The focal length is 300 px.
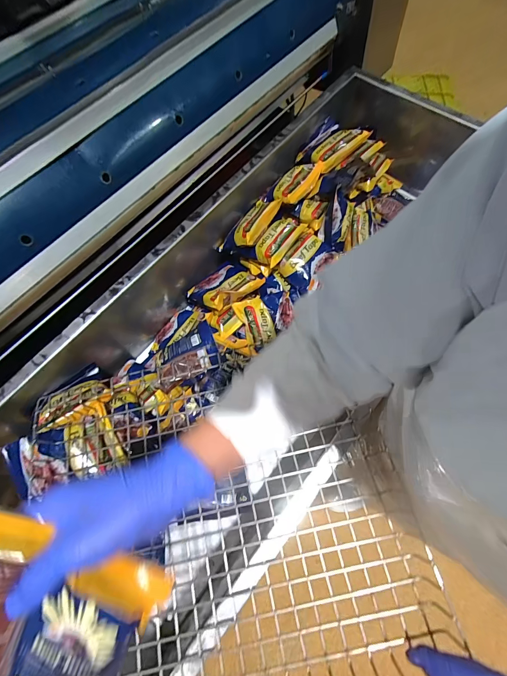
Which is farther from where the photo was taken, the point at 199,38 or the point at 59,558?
the point at 199,38

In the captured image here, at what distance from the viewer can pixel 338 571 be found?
1.286ft

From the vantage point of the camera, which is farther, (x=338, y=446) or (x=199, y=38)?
(x=199, y=38)

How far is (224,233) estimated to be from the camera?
29.99 inches

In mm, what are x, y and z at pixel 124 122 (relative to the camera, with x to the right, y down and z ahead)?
(-209, -348, 477)

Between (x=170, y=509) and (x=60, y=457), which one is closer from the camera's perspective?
(x=170, y=509)

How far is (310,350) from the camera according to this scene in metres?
0.271

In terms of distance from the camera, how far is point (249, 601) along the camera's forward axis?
15.40 inches

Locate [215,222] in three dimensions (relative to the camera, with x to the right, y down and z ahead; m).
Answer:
(-0.095, -0.286, 0.736)

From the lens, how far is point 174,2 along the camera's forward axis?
0.594 m

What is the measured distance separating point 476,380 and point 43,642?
32.0cm

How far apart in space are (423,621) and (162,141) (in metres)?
0.791

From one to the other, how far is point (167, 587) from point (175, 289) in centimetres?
62.7

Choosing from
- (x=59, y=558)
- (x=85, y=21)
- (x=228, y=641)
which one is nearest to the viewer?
(x=59, y=558)

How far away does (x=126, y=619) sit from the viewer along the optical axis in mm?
187

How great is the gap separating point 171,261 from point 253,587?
642 mm

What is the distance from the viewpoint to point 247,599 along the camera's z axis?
0.389 m

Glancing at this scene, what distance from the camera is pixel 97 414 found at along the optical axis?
52.5 centimetres

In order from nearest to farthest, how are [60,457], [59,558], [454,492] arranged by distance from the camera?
[59,558] → [454,492] → [60,457]

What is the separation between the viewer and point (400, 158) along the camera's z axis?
0.904 meters

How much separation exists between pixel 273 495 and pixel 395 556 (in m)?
0.172

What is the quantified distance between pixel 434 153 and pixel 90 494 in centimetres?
115.9

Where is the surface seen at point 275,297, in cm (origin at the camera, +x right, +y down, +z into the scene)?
(5.3, -9.6, 71.2)
